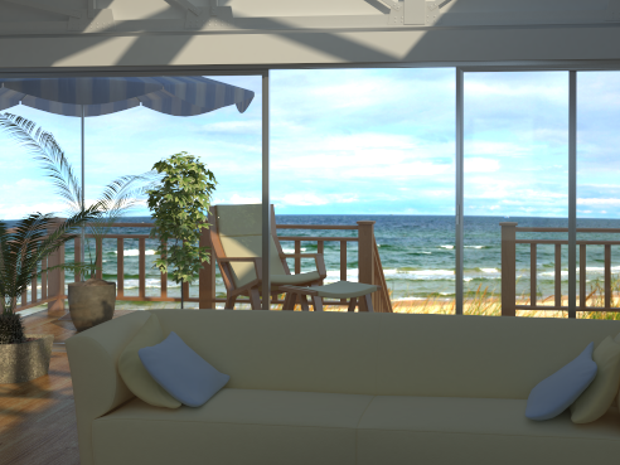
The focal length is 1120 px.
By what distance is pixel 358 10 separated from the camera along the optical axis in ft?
24.4

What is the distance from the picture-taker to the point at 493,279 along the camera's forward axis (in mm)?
7357

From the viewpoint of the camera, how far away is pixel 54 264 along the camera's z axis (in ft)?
26.1

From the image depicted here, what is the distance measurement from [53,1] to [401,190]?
6.95 metres

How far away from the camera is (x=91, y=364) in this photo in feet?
15.1

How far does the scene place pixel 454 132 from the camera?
45.5 ft

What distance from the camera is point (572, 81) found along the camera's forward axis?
717 cm

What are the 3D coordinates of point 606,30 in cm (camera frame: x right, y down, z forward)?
(189, -129, 704)

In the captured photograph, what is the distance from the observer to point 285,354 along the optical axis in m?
5.08

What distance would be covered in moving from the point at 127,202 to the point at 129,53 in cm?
104

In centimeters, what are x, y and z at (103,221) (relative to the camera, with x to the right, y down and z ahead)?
(-145, -8, 788)

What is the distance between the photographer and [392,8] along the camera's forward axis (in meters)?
7.33

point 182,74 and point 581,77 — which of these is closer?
point 581,77

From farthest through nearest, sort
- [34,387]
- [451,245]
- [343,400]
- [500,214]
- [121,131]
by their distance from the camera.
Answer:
[451,245] > [121,131] > [500,214] > [34,387] > [343,400]

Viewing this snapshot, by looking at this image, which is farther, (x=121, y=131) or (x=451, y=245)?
(x=451, y=245)

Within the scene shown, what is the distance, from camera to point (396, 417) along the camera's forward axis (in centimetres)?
445

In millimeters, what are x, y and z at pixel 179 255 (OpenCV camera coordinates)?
(-824, 141, 7096)

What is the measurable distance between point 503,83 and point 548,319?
2618 mm

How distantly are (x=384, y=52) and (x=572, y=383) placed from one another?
3.53 metres

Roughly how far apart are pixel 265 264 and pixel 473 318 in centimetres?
279

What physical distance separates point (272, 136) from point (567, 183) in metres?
7.12

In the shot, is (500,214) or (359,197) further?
(359,197)

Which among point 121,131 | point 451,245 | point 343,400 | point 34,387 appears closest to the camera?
point 343,400
